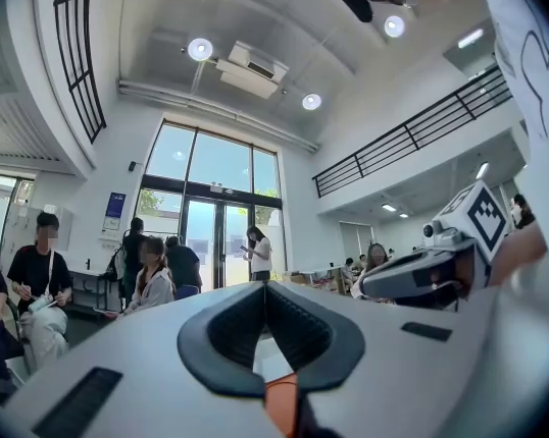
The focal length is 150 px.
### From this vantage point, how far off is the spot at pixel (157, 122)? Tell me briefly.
Roughly 2.42 m from the viewpoint.

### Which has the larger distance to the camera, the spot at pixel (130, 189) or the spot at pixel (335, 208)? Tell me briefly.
The spot at pixel (335, 208) sits farther back.

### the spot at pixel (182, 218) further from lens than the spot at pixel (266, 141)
No

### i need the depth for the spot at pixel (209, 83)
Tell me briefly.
Roughly 2.94 m.

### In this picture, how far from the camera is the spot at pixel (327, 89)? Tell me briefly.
3.60 m.

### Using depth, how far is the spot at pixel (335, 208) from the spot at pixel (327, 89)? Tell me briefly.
About 3.58 m, straight-line.

